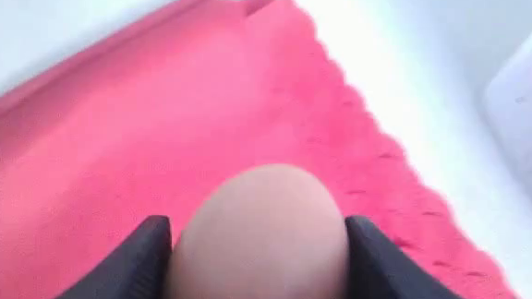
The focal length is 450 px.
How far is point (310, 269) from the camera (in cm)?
9.2
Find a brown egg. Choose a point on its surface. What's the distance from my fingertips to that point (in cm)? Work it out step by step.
Where the fingertips would meet: at (259, 250), depth ≈ 12.0 cm
Brown egg: at (258, 275), depth ≈ 8.9 cm
Ahead = object depth - fingertip depth = 8.9 - 12.0 = -3.1 cm
Right of the fingertips ≈ -0.1 cm
Down from the fingertips ≈ -0.4 cm
Total distance = sqrt(ahead^2 + right^2 + down^2) = sqrt((-3.1)^2 + (-0.1)^2 + (-0.4)^2) = 3.1 cm
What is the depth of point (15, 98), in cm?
26.5
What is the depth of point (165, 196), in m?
0.25
